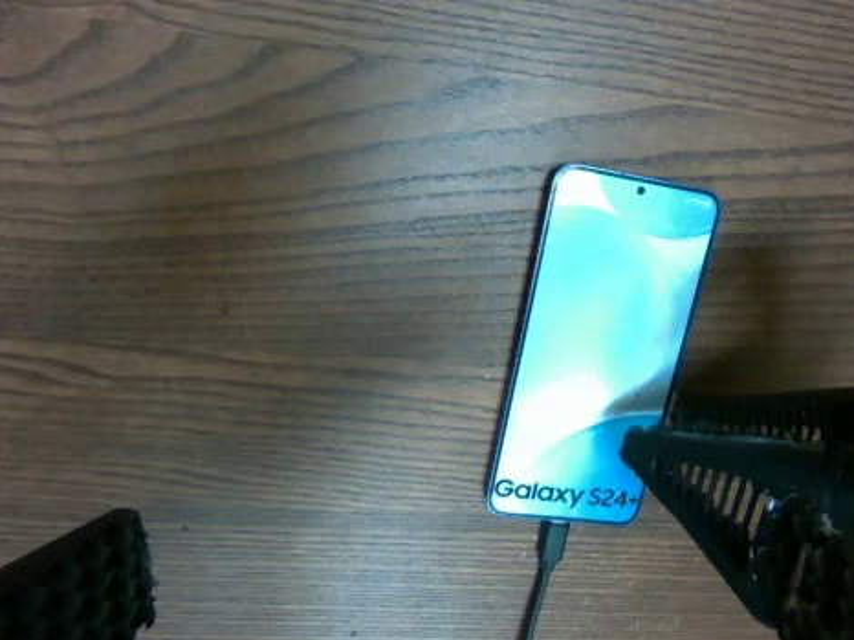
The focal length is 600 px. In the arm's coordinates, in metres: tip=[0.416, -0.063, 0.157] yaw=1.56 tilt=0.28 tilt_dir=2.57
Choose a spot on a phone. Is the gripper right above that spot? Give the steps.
Phone: at (627, 228)
Where the gripper would land: (380, 327)
Offset right in the picture ≈ 0.102 m
Offset up in the picture ≈ 0.041 m
Picture right, in the arm's axes = (cos(yaw), sin(yaw)) = (cos(1.56), sin(1.56)) = (0.011, 1.000)
Picture up, in the arm's axes = (-sin(yaw), cos(yaw)) = (-1.000, 0.011)
Move = offset right × picture right + offset up × picture up = 0.102 × (0.011, 1.000) + 0.041 × (-1.000, 0.011) = (-0.040, 0.102) m
Target = tip + move = (0.416, -0.063) + (-0.040, 0.102) = (0.376, 0.039) m
Distance to move = √((-0.040)² + 0.102²) = 0.110 m
Lined up (within 0.02 m)? 0.110 ≥ 0.02, so no
